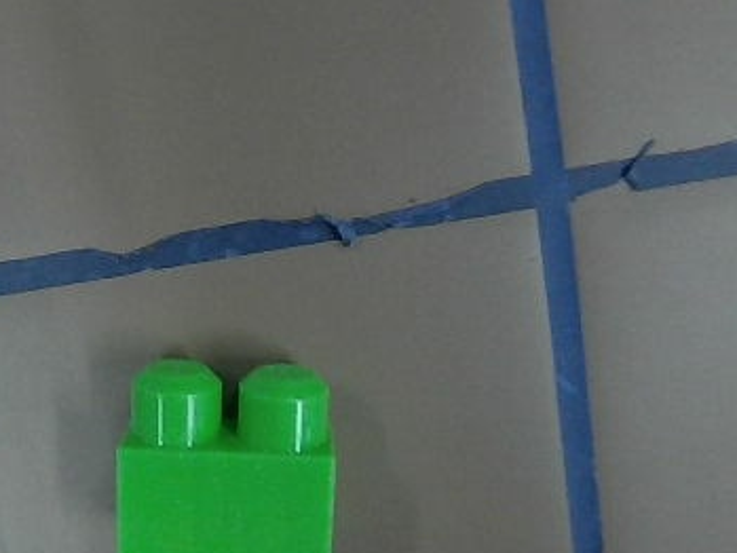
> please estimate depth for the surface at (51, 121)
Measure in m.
0.282 metres, roughly.
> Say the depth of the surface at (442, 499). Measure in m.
Depth: 0.314 metres.
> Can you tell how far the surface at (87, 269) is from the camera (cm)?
The surface at (87, 269) sits about 29.2 centimetres away.
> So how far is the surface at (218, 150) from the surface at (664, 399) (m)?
About 0.157 metres, straight-line.
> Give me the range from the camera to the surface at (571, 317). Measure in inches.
I'd estimate 12.0 inches.
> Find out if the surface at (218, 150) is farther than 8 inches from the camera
Yes.
